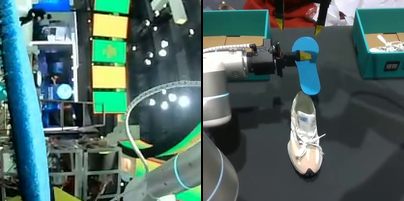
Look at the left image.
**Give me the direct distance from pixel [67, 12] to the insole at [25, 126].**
The direct distance between pixel [67, 12] and the insole at [25, 126] works out to 7508mm.

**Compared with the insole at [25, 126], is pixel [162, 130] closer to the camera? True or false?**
false

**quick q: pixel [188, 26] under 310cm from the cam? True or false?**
false

